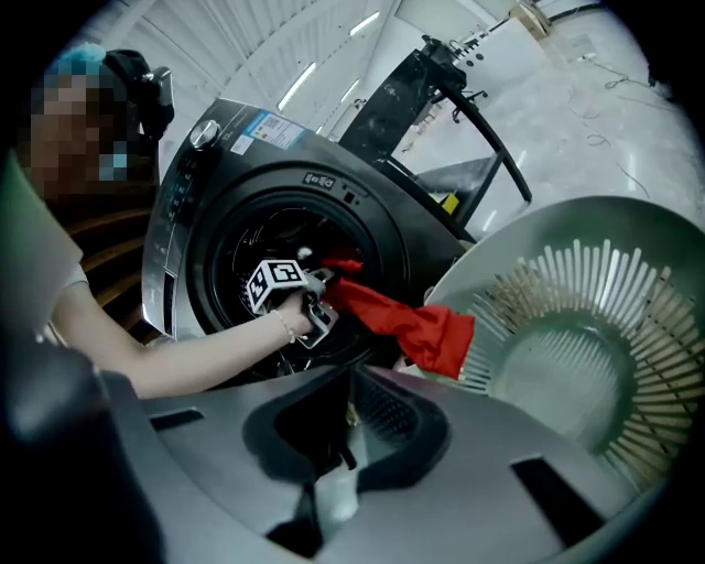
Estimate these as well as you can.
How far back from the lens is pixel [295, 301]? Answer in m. About 0.26 meters
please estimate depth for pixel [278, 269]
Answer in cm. About 25 centimeters
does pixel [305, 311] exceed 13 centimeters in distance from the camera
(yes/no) Yes
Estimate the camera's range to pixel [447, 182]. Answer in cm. About 72 centimeters
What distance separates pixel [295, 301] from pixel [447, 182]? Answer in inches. About 37 inches
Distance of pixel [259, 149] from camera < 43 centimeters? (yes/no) Yes
